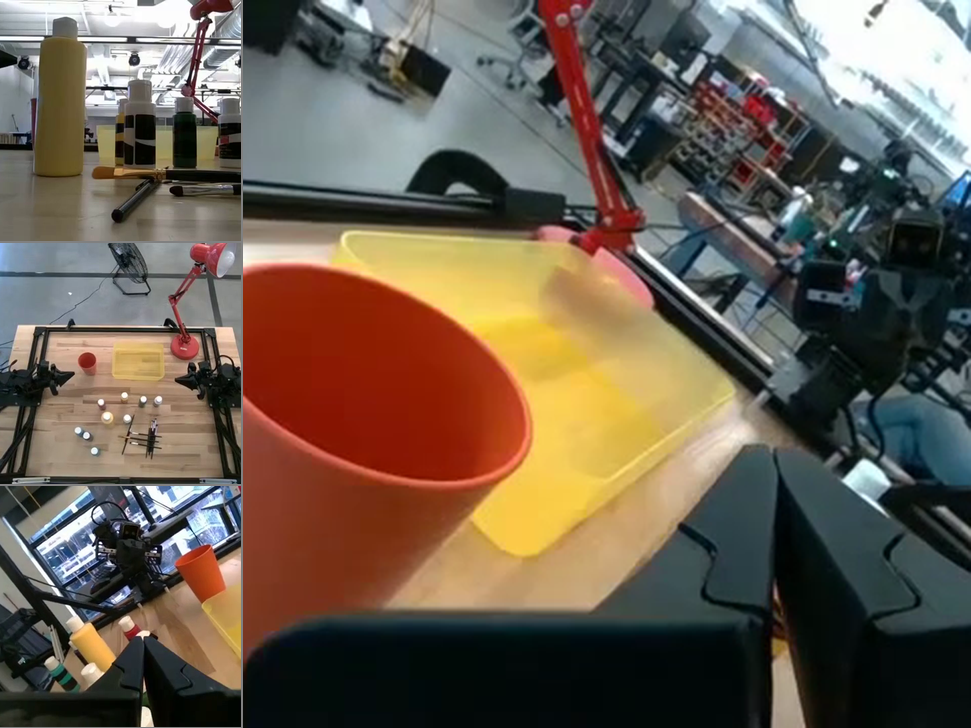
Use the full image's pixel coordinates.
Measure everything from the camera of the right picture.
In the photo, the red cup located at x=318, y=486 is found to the left of the gripper.
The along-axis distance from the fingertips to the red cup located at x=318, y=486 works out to 2.4 centimetres.
